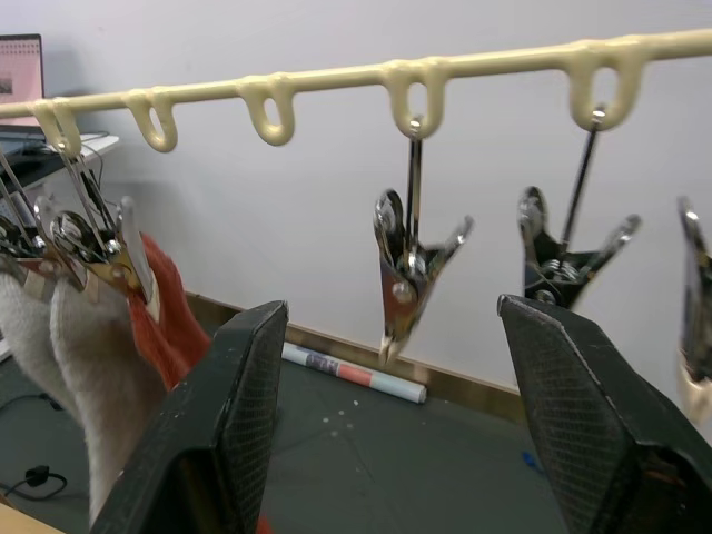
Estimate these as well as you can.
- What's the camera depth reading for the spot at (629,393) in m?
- That's 0.065 meters.
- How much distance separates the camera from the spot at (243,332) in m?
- Close to 0.082 meters.
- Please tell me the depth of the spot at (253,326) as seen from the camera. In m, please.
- It's about 0.084 meters away.
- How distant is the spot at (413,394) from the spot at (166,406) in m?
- Somewhere around 1.086 meters.
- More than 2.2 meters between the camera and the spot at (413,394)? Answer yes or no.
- no
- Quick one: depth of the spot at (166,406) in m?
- The spot at (166,406) sits about 0.067 meters away.
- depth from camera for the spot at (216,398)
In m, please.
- 0.066 meters from the camera.
